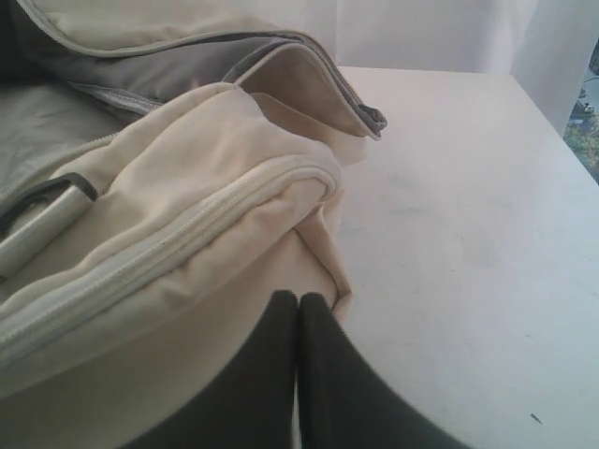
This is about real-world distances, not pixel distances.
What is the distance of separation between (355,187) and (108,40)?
0.24 metres

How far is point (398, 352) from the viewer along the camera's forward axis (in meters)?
0.29

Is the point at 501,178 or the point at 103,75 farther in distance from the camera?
the point at 501,178

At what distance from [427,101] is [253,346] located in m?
0.56

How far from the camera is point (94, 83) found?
33.3 centimetres

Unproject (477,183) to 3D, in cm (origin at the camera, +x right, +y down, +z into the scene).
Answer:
(17.2, -2.0, 44.6)

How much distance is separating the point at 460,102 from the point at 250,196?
49.6 centimetres

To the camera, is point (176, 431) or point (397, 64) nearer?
point (176, 431)

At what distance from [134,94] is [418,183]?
269mm

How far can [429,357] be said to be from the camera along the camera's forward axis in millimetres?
290

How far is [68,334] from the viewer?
0.14 m

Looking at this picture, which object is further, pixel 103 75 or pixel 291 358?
pixel 103 75

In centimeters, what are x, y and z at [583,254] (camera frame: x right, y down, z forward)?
(22.7, 4.0, 37.1)

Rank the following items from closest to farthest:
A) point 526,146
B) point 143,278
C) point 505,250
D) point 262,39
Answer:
point 143,278
point 262,39
point 505,250
point 526,146

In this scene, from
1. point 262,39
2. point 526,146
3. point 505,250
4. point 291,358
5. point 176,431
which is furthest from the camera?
point 526,146

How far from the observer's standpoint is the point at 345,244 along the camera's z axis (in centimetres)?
37.1

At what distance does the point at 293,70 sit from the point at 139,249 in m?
0.17

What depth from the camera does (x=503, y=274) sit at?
350 millimetres

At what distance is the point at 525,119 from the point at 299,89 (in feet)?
1.21

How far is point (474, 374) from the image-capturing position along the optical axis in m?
0.28

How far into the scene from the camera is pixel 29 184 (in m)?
0.19

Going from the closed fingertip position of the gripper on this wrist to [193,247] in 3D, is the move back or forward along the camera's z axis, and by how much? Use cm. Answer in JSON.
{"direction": "forward", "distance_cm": 4.2}

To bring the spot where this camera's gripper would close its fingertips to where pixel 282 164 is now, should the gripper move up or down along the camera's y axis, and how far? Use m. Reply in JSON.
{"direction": "up", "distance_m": 0.048}

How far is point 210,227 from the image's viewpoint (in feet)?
0.54

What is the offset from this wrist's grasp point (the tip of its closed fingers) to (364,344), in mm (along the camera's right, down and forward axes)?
(42, 57, 175)

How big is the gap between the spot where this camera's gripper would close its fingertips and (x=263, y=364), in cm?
3.9

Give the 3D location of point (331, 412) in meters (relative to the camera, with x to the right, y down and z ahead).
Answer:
(0.005, 0.030, 0.068)
